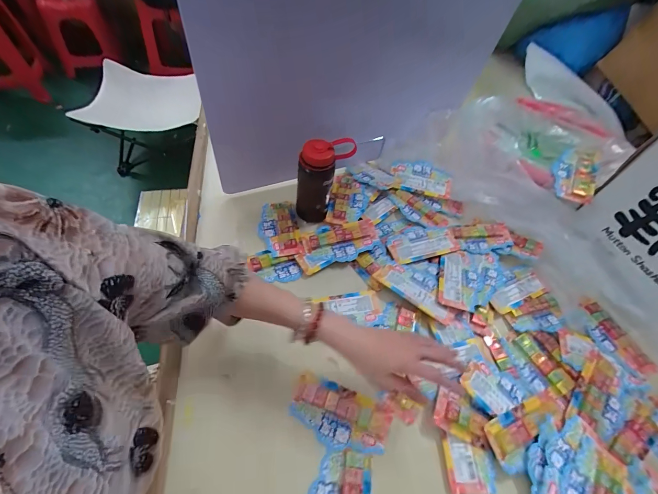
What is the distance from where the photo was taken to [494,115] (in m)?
0.659

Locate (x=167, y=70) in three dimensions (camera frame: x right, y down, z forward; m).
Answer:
(-0.998, -1.092, 1.861)

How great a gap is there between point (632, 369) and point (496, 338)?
0.742 ft

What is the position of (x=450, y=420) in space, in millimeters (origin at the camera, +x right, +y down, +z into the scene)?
(173, 249, 431)

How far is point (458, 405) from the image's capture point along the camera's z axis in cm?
44.0

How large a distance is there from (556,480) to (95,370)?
557mm

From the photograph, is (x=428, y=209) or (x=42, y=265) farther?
(x=428, y=209)

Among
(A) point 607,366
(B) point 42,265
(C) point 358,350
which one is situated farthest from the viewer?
(A) point 607,366

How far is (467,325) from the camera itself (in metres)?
0.525

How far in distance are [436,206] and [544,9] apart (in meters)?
0.934

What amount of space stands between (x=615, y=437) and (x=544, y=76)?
111.5cm

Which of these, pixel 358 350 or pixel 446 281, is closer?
pixel 358 350

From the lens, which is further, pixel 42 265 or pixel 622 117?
pixel 622 117

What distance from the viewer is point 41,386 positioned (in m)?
0.188

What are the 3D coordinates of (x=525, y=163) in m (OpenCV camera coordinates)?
(0.408, -0.173, 0.623)

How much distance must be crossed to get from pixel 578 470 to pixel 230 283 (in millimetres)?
525

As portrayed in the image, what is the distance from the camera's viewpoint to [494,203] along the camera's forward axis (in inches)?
25.83

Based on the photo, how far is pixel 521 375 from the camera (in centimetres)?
49.3

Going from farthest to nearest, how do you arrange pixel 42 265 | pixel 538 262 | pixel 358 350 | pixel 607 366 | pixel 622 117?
pixel 622 117 → pixel 538 262 → pixel 607 366 → pixel 358 350 → pixel 42 265

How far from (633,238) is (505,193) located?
0.724 ft

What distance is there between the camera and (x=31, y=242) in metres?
0.193

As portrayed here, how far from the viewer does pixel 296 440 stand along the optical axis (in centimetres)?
54.8

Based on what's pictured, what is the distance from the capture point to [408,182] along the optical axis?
70.7 cm
